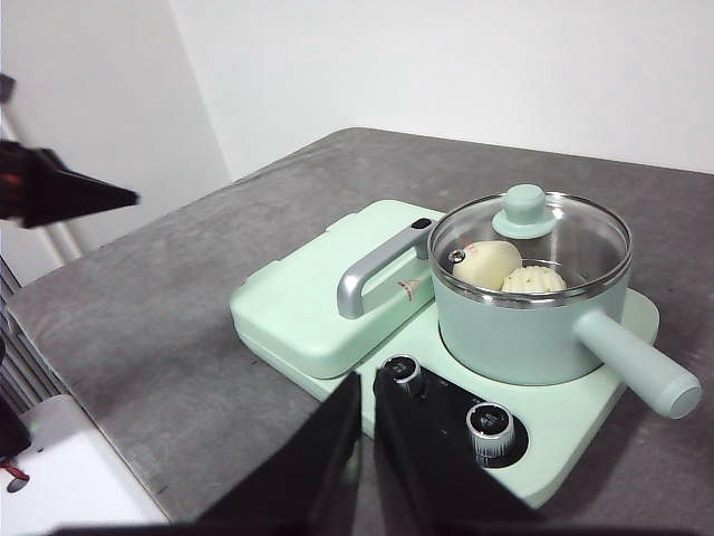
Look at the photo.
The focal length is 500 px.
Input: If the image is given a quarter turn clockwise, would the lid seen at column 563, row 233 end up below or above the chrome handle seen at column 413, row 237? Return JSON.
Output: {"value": "below"}
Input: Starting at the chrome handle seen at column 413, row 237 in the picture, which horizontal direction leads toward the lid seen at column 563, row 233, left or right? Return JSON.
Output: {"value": "right"}
